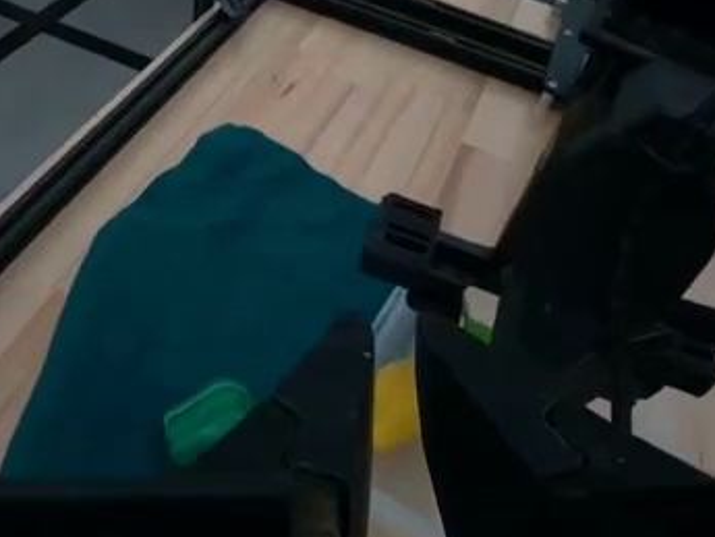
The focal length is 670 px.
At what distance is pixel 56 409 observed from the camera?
36.3 centimetres

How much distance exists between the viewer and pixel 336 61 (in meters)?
0.655

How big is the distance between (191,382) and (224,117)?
26.0 cm

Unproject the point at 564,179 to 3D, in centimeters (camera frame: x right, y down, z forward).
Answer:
(6.7, -2.9, 21.8)

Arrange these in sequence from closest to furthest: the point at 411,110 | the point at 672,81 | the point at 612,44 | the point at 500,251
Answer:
the point at 672,81 < the point at 612,44 < the point at 500,251 < the point at 411,110

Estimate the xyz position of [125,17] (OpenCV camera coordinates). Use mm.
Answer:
(-731, -788, 2040)

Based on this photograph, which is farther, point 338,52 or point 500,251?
point 338,52

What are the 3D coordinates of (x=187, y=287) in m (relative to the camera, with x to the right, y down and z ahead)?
(-0.116, 0.013, 0.455)

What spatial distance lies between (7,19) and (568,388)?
7.055 feet

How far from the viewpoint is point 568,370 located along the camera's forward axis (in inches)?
10.87

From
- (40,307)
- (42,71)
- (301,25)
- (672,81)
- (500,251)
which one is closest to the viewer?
(672,81)

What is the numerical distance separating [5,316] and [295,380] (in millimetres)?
408

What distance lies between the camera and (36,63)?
6.008 feet

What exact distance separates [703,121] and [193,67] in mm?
499

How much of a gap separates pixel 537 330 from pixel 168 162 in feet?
1.175

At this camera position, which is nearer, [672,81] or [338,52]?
[672,81]

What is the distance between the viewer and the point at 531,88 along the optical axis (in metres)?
0.681

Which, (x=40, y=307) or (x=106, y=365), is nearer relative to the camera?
(x=106, y=365)

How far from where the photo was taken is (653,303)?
238mm

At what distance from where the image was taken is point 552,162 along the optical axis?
0.221 metres

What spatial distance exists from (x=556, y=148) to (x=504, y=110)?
0.454 m

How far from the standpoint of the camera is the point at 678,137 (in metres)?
0.195

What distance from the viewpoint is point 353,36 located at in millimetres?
689
